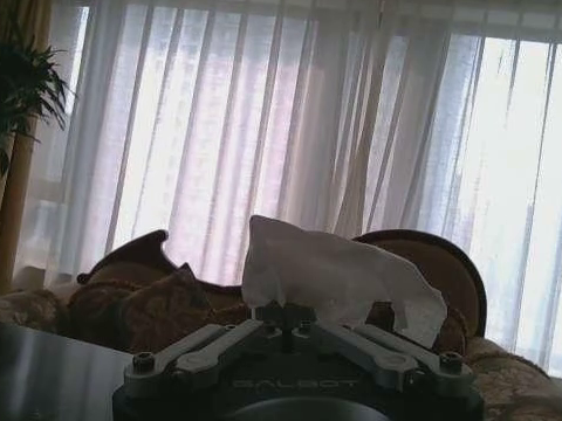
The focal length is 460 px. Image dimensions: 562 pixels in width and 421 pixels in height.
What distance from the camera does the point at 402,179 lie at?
2.429 metres

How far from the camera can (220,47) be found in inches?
100.44

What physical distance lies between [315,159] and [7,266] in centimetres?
188.9

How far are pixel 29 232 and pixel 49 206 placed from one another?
0.669ft

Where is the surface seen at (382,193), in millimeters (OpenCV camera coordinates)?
(530, -89, 2435)

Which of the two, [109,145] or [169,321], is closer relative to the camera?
[169,321]

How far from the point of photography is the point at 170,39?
2.594 m

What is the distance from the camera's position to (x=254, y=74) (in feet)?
8.279

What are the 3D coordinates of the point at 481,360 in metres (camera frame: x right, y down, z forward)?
(0.615, 0.462, 1.428)

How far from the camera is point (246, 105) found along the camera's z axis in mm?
2523

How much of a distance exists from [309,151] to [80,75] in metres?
1.448

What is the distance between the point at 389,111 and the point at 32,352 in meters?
2.162

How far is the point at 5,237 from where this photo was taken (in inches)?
101.96

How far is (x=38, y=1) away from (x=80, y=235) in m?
1.381

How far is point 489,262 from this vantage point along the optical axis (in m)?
2.342

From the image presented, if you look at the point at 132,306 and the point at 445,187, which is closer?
the point at 132,306

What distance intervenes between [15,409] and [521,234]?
2.375 metres

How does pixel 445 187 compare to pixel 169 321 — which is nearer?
pixel 169 321

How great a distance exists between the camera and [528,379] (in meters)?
1.249

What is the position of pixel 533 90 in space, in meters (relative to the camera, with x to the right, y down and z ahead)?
(1.270, -0.606, 2.352)

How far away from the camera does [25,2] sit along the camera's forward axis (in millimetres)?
2568
